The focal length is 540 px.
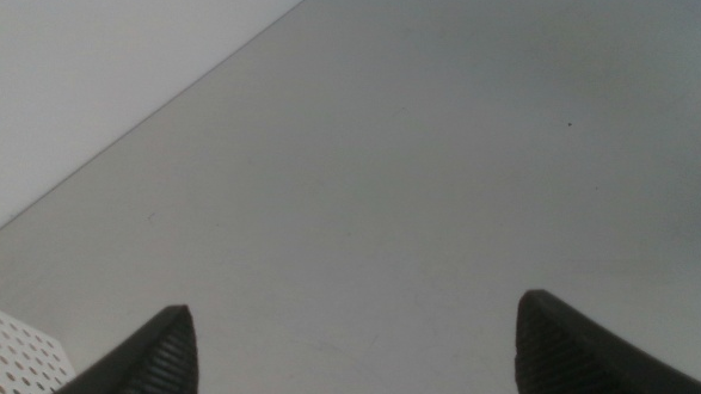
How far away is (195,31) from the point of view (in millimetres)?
596

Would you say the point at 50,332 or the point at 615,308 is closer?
the point at 615,308

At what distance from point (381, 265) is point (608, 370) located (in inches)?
15.30

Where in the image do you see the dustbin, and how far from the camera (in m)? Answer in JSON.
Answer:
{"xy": [8, 359], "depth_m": 0.397}

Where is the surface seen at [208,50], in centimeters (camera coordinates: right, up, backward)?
(-16.3, 16.8, -62.1)

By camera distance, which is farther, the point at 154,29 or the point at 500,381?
the point at 154,29

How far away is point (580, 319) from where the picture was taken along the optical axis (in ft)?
0.334

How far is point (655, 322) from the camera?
1.307 feet

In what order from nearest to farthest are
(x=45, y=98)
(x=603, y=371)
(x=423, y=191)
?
(x=603, y=371)
(x=423, y=191)
(x=45, y=98)

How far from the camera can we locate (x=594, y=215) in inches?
17.69

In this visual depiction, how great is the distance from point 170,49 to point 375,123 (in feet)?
0.793

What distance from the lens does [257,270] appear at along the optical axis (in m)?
0.496

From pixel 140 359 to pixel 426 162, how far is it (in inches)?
17.26

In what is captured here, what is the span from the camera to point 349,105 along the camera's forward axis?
0.570 meters

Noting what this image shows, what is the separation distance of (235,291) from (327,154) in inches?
6.37

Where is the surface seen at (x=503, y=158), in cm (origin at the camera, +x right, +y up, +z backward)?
(13.9, 3.5, -49.5)

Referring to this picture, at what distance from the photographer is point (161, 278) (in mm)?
515

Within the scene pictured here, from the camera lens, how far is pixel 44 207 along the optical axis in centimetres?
59.7
